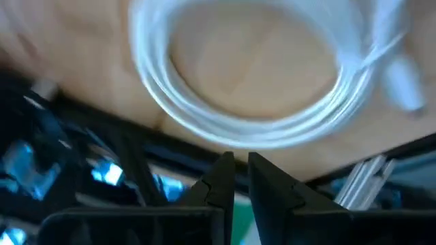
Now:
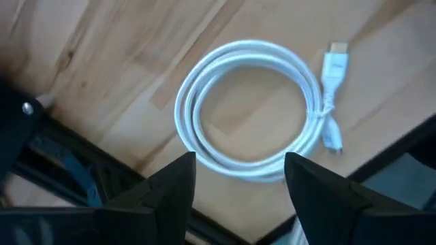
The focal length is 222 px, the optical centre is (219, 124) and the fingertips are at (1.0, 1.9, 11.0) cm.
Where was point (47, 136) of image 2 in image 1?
[66, 117]
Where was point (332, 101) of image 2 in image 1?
[391, 30]
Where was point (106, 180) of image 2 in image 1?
[125, 147]
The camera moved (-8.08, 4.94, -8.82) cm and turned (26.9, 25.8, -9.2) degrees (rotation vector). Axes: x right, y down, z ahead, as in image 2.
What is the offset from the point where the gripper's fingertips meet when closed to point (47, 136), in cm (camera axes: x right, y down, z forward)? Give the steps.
Match in image 1: (66, 117)
Lens distortion: small
Corrected for the turn = (66, 117) rotated by (-26.9, -25.8, 9.2) degrees = (-212, 205)
Parallax in x = -212 - 47 = -259 px
Pixels from centre = -212 - 219 = -431 px
Depth = (focal length * move right - pixels from centre * move ahead) / parallax = (222 * (-8.08) - (-431) * (-8.82)) / (-259) = (-1793.76 - 3801.42) / (-259) = -5595.18 / (-259) = 21.6 cm
Right of the camera ~ -17.0 cm
Down from the camera ~ 1.2 cm
Offset = (right, down, depth) - fingertips = (-17.0, 1.2, 21.6) - (1.0, 1.9, 11.0) = (-18.0, -0.7, 10.6) cm
Between the fingers? no
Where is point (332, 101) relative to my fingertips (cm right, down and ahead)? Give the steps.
Match in image 1: (391, 30)
Lens distortion: small
Corrected for the turn = (391, 30) rotated by (-26.9, -25.8, 9.2) degrees = (263, 162)
Parallax in x = 263 - 332 = -69 px
Pixels from centre = 263 - 219 = 44 px
Depth = (focal length * move right - pixels from centre * move ahead) / parallax = (222 * (-8.08) - 44 * (-8.82)) / (-69) = (-1793.76 - (-388.08)) / (-69) = -1405.68 / (-69) = 20.4 cm
Right of the camera ~ 10.6 cm
Down from the camera ~ -2.2 cm
Offset = (right, down, depth) - fingertips = (10.6, -2.2, 20.4) - (1.0, 1.9, 11.0) = (9.6, -4.1, 9.4) cm
Between the fingers? no
